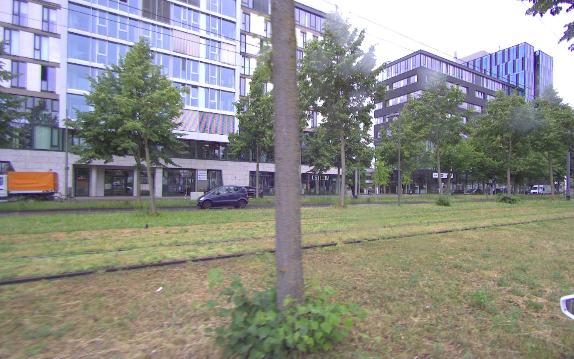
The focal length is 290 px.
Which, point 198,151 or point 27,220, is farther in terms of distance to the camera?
point 198,151

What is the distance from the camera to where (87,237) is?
23.7 feet

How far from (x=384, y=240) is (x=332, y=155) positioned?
75.4ft

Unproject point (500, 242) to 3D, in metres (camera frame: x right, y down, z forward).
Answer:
(5.18, 1.44, 7.23)

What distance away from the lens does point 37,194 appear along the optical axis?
21.4 m

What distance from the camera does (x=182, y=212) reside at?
1277 cm

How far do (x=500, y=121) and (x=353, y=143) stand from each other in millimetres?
13879

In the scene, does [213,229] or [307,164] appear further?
[213,229]

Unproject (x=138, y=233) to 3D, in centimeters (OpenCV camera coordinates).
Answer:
(-400, 133, 783)

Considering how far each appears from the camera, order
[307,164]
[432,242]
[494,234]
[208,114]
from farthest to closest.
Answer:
1. [208,114]
2. [494,234]
3. [432,242]
4. [307,164]

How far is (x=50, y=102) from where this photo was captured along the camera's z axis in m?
30.3

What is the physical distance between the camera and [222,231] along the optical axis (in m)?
8.07

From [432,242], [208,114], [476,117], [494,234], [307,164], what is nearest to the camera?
[307,164]

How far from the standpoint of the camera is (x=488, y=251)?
6.24 m

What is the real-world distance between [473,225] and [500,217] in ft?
12.5

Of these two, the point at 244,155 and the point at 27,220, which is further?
the point at 244,155

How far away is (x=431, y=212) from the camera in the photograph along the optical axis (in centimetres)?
1448

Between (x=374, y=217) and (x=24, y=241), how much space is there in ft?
35.0

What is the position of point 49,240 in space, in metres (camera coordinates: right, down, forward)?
(-5.48, 1.29, 6.72)

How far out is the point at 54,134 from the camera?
30.5m

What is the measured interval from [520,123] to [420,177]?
3497 centimetres

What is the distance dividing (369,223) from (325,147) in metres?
22.2

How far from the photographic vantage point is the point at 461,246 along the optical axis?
21.7 feet
